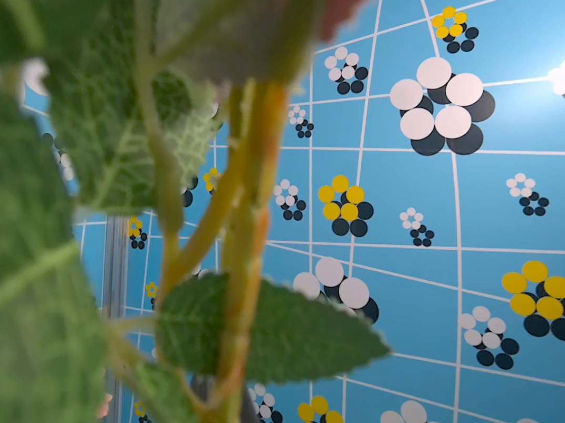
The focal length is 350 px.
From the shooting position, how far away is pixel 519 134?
1.922ft

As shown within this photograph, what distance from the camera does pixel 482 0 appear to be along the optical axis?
0.596m

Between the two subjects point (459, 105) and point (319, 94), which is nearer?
point (459, 105)

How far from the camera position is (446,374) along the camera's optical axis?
609 mm

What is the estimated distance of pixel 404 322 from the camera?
62.2 cm

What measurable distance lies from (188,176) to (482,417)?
65.1 centimetres

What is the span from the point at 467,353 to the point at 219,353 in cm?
61.1

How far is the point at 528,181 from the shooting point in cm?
58.4

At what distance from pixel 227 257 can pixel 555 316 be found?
0.633m

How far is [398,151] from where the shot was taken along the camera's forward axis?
62.4cm

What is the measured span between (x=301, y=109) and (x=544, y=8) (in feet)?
1.186

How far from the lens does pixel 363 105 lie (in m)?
0.637

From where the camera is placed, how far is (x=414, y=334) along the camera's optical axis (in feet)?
2.031

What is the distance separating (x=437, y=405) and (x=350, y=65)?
0.522m

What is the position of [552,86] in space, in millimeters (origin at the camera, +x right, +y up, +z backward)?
(369, 169, -577)

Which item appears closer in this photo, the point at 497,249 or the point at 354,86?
the point at 497,249

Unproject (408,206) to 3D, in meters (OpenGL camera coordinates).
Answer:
(0.191, 0.011, -0.620)

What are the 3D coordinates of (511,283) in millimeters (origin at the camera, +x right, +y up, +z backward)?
(311, -91, -589)

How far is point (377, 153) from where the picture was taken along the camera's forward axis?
63.2cm

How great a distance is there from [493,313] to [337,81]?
0.408 metres
